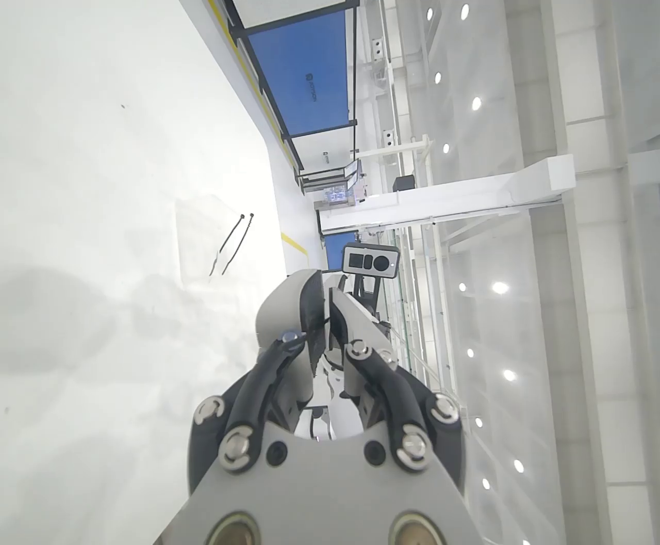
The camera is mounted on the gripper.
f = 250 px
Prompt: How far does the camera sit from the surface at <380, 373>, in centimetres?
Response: Estimated at 8.0 cm.

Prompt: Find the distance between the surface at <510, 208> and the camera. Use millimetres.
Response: 2775 mm from the camera.

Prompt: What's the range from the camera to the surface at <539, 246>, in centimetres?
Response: 276.5 cm, roughly.

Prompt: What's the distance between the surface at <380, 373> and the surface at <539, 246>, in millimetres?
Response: About 3738 mm apart.

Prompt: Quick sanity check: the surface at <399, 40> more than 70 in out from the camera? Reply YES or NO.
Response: YES

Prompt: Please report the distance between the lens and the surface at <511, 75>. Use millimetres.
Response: About 2611 mm.

